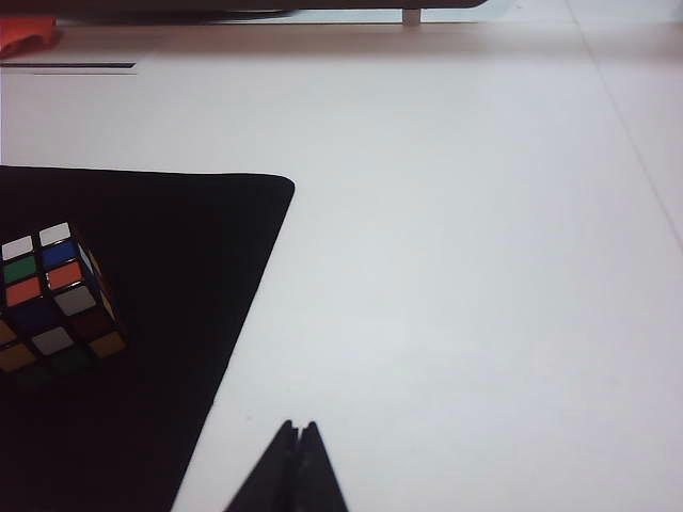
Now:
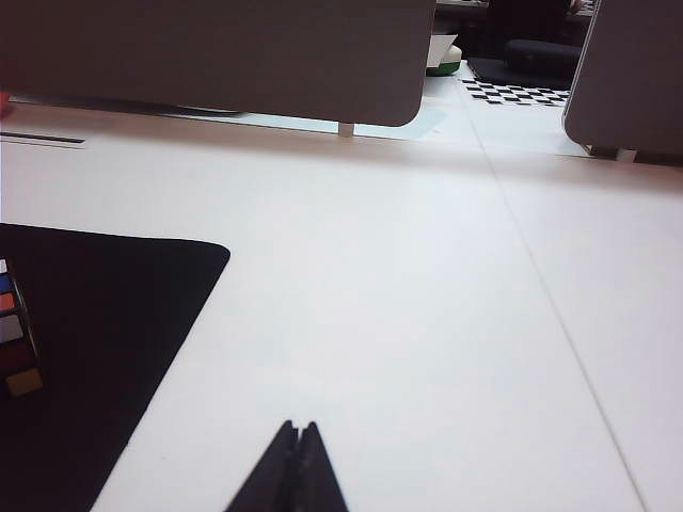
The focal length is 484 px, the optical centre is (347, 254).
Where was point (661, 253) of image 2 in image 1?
out of view
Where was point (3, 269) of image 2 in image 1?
[66, 233]
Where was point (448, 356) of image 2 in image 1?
[544, 296]
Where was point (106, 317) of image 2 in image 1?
[177, 267]
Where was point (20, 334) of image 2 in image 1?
[93, 302]
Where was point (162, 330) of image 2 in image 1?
[234, 279]
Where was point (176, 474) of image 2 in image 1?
[262, 436]
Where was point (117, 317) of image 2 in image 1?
[188, 267]
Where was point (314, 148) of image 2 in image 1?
[376, 46]
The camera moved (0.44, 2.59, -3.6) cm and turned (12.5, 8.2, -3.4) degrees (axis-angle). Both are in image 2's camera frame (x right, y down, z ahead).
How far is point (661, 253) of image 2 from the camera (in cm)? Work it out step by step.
In image 1: out of view, so can't triangulate
Estimated depth ≈ 47.8 cm
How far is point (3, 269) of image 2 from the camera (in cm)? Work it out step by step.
In image 1: (66, 233)
Lens distortion: small
With the camera's turn undone = (66, 233) rotated by (-12.5, -8.2, 3.4) degrees = (-41, 322)
Parallax in y = 322 − 269 = 53 px
Pixels from centre = 322 − 254 = 68 px
Depth = (focal length × move down − pixels from centre × move ahead) / parallax = (484 × 2.59 − 68 × (-3.6)) / 53 = (1253.56 − (-244.8)) / 53 = 1498.36 / 53 = 28.3 cm
